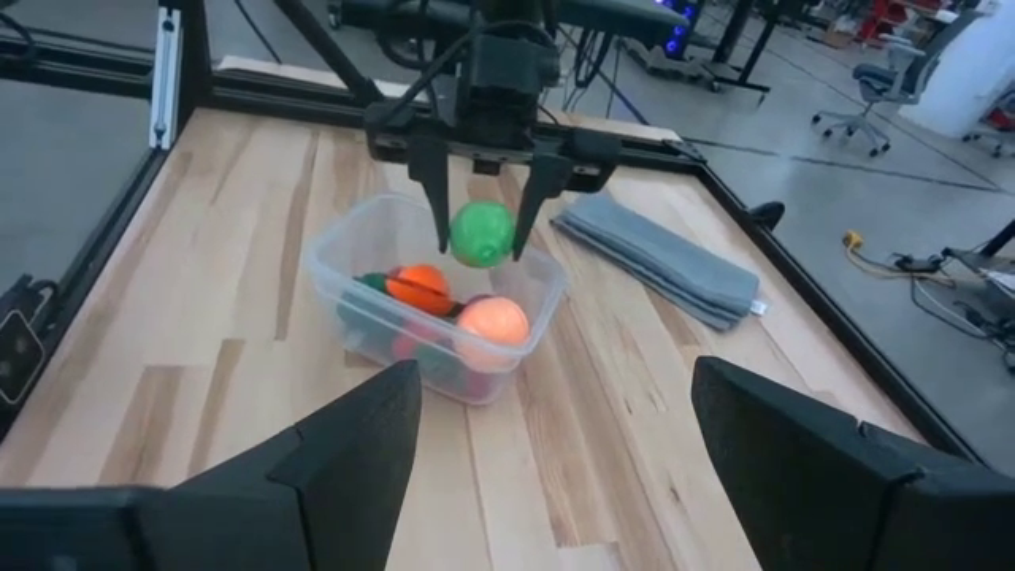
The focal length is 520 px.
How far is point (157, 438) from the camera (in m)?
0.314
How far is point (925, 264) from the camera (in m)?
2.921
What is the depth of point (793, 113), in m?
4.794
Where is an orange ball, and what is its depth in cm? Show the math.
Pixel: (417, 286)
Edge pixels: (395, 274), (449, 297)
Span in pixels = √((449 - 395)² + (297 - 274)²) = 59 px
Real span ≈ 4.3 cm
Distance from the camera = focal length · real span / span in pixels = 520 · 4.3 / 59 = 37.9 cm
